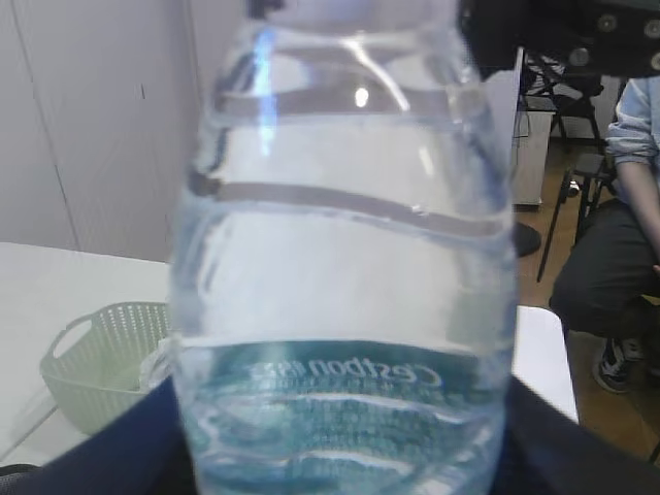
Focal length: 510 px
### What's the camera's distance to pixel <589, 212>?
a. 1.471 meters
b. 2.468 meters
a.

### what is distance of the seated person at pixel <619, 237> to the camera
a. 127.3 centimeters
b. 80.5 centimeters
a.

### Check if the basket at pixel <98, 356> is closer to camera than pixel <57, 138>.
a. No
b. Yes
b.

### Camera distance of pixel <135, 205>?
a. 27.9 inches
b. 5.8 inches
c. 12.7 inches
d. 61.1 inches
d.

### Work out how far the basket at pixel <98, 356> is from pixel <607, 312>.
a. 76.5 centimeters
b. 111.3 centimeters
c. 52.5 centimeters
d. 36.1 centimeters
b.

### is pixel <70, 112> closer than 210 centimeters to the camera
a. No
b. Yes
b.

